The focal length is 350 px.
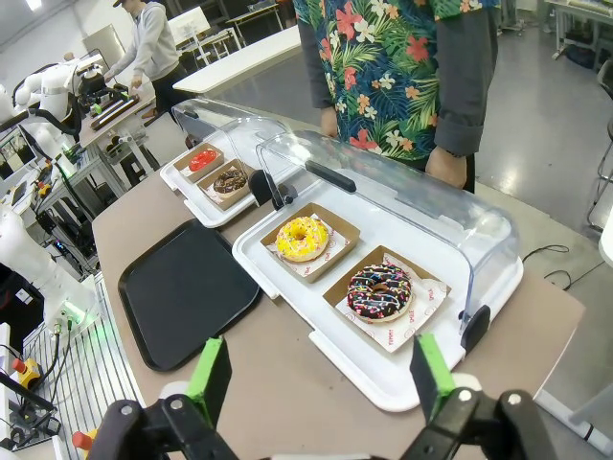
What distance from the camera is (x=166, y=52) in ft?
6.341

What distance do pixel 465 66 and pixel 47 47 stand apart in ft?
19.414

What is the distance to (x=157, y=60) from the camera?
193.0 centimetres

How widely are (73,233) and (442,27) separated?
279.0 centimetres

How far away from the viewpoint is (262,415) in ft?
1.421

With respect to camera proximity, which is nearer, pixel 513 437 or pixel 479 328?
pixel 513 437

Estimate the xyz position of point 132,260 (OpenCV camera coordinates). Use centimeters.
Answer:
(-43.2, 5.7, 77.9)

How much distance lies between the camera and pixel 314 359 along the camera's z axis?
18.67 inches

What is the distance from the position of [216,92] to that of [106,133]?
778mm

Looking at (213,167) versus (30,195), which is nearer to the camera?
(213,167)

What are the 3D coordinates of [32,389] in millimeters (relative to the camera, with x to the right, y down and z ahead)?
(-825, 457, 721)

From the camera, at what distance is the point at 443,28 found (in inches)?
17.13

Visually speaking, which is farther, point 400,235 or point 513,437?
point 400,235

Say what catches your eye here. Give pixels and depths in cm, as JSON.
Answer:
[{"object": "tray", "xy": [187, 288], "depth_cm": 65.5}]

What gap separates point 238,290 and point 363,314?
0.248 m

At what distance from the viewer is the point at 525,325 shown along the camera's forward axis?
400 mm

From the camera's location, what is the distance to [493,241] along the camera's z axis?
32.6cm

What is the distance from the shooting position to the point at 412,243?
0.563 m
